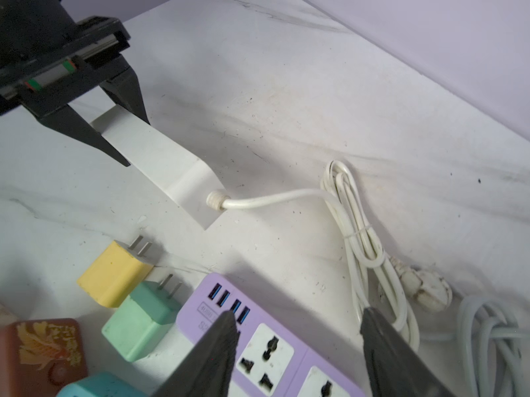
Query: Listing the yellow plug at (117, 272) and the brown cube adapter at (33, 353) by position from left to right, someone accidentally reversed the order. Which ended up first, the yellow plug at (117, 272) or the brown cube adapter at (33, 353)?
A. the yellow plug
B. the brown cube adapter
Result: A. the yellow plug
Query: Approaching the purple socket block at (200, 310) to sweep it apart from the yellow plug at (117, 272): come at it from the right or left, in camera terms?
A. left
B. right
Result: A. left
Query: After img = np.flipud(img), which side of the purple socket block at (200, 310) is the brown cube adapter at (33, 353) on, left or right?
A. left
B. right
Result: A. left
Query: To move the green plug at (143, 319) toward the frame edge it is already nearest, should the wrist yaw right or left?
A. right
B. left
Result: A. right
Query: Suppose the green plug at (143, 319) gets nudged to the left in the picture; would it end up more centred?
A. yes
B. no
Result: B. no
